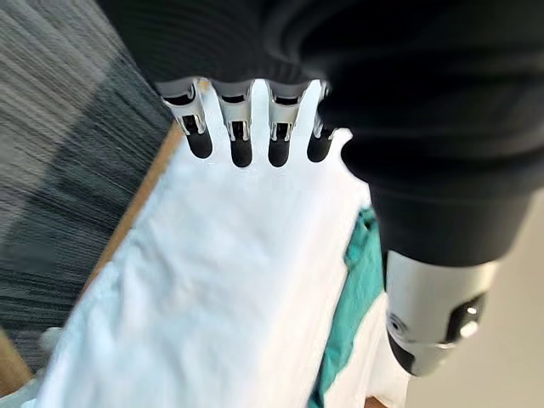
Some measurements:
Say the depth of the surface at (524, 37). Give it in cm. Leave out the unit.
3.8
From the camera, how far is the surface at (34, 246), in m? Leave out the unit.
0.507
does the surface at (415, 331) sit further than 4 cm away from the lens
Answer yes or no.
Yes.
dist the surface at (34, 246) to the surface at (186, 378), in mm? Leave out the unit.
482
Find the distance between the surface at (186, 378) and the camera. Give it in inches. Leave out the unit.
9.1
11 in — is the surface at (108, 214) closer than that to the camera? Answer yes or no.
No.
